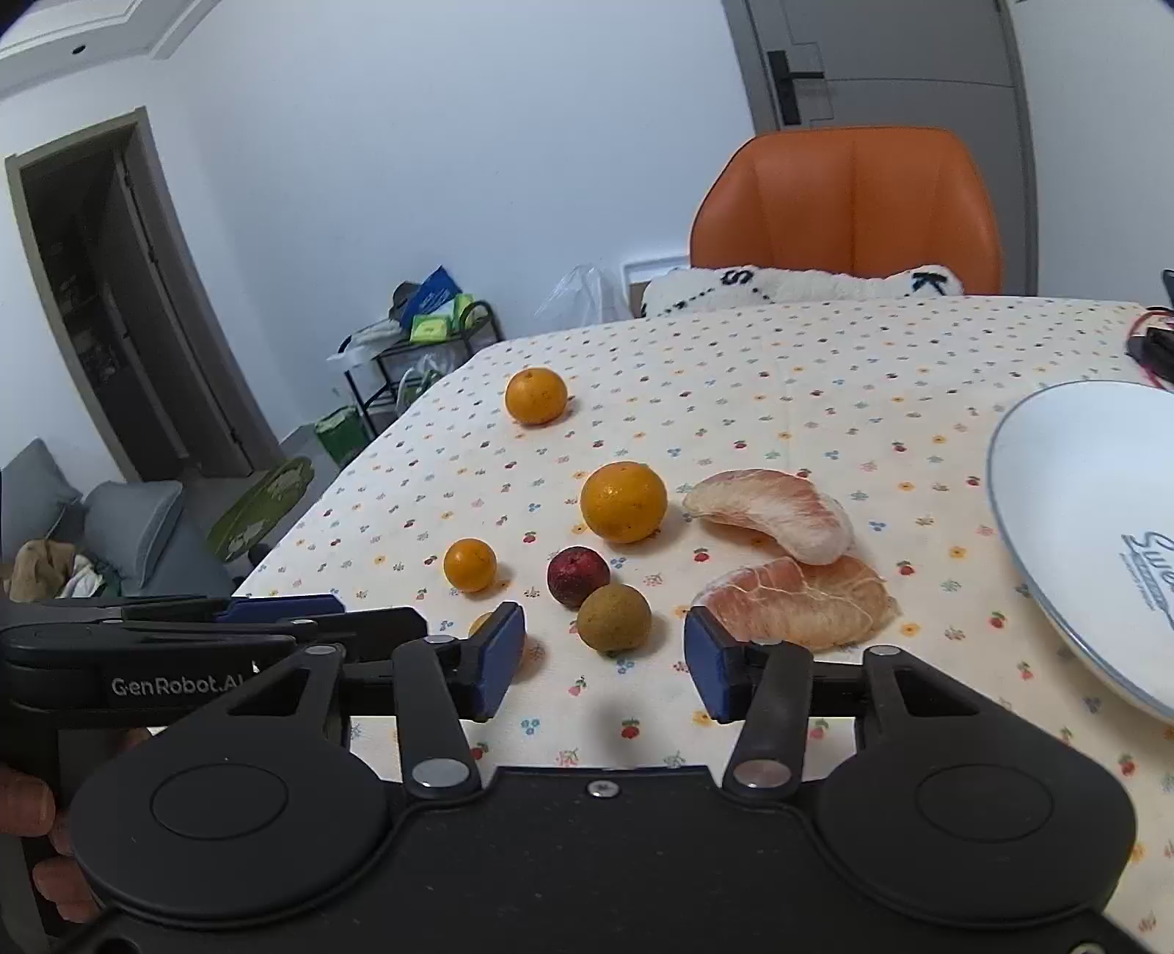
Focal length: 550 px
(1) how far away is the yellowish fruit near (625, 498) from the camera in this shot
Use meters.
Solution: 0.238 m
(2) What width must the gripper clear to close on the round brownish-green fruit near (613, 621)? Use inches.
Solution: 1.1 in
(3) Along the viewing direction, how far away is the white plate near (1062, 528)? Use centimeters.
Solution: 17.2 cm
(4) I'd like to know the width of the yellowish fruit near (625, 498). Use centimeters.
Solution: 3.9 cm
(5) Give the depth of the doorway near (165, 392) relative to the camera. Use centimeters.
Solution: 234.8 cm
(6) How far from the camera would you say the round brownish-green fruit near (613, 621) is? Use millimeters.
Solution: 196 mm
